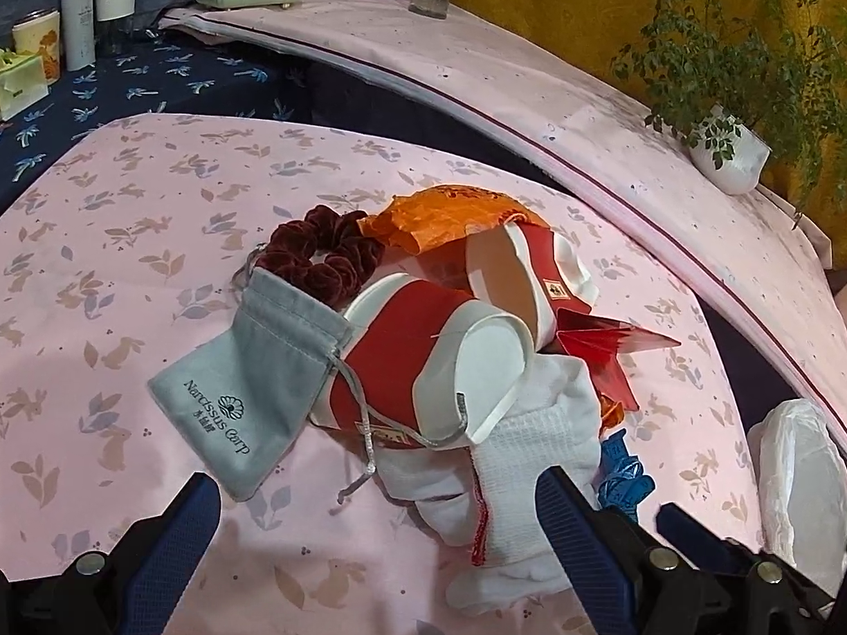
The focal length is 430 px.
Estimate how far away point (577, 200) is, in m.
0.396
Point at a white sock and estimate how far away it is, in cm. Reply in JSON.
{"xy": [519, 478], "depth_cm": 16.0}
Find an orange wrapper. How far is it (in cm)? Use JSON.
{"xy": [443, 215], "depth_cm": 20.6}
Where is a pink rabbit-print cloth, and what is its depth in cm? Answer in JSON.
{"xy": [48, 429], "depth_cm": 17.1}
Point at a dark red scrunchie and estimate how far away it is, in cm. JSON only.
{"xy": [318, 250], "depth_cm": 25.2}
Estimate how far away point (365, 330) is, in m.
0.188
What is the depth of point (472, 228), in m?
0.209
